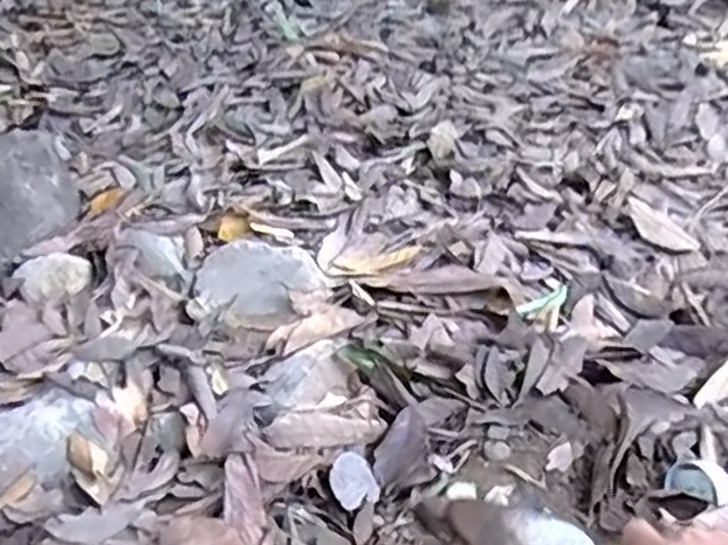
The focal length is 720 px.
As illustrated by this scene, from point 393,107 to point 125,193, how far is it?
1.541ft

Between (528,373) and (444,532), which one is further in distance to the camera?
(528,373)

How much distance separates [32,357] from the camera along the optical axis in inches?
34.33

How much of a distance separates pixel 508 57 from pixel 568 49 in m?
0.118

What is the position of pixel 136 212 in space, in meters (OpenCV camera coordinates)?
(-0.332, -0.088, 1.055)

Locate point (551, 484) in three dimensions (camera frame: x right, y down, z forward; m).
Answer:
(0.169, 0.192, 0.653)

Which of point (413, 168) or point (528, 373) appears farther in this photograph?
point (413, 168)

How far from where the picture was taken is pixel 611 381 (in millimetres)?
745

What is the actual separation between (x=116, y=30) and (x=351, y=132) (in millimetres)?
679

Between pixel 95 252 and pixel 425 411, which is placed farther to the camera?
pixel 95 252

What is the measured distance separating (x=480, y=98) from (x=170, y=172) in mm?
548

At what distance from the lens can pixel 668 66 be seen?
52.63 inches

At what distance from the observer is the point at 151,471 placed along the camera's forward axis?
70.8 cm

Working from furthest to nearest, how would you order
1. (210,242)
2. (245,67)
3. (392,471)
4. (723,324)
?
(245,67) → (210,242) → (723,324) → (392,471)

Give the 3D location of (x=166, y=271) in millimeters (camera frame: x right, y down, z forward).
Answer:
(-255, -1, 935)

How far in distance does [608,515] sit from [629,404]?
13.9 cm

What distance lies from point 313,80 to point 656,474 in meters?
0.868

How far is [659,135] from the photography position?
116.4 cm

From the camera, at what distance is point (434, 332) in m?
0.786

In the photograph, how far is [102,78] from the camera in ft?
4.572

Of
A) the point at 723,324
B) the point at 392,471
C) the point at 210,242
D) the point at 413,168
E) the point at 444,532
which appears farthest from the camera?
the point at 413,168

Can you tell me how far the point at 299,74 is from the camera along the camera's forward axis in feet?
4.386

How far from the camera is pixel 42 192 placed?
3.197 ft
